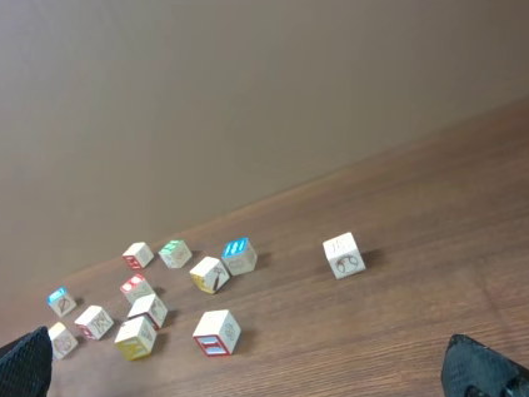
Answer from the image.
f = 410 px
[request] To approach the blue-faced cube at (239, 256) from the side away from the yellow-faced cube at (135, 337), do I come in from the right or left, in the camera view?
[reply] right
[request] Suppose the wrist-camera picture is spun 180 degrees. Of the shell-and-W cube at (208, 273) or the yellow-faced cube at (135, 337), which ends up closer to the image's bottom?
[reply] the shell-and-W cube
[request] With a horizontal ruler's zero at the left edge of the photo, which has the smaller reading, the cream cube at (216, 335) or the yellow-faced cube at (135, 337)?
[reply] the yellow-faced cube
